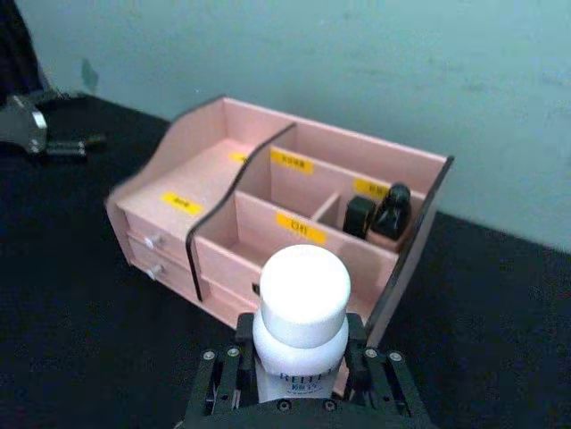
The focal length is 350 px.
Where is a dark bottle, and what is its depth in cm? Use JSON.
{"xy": [393, 214], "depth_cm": 27.2}
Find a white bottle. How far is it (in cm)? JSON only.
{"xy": [300, 321], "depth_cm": 11.8}
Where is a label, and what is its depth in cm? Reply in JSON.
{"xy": [288, 222], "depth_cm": 30.8}
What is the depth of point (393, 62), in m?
0.41
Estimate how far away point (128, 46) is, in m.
0.66
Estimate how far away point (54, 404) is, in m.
0.28
